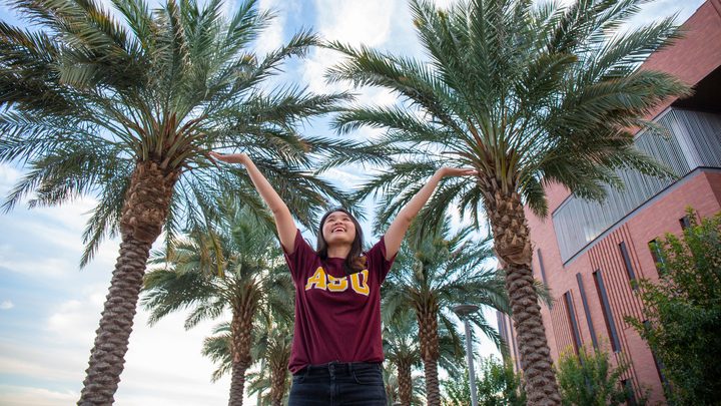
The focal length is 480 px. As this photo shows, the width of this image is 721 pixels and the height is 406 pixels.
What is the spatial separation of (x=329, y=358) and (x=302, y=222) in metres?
8.42

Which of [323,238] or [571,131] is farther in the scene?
[571,131]

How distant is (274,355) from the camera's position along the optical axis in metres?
24.4

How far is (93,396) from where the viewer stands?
7.04 meters

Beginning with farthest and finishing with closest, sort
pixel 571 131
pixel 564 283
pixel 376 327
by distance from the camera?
pixel 564 283 > pixel 571 131 > pixel 376 327

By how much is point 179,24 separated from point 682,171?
20786mm

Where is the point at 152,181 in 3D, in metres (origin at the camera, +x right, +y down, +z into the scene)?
(-3.73, -0.38, 8.68)

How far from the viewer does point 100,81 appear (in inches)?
329

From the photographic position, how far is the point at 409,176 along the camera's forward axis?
37.3ft

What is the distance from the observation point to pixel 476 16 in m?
8.46

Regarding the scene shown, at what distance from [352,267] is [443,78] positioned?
24.6ft

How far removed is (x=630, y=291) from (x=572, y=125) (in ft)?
56.7

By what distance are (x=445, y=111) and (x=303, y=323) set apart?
321 inches

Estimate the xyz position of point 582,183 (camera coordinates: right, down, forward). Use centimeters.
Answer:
(527, -45, 1147)

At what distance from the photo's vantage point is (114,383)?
24.0 feet

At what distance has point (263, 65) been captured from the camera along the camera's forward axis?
9.77 meters

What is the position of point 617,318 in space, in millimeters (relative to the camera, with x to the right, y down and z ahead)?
(12708, 5697, 23891)

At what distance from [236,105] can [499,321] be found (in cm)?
4859

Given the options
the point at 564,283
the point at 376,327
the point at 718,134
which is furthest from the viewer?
the point at 564,283

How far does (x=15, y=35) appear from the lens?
8.09m

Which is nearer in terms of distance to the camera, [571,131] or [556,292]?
[571,131]

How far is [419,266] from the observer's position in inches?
688
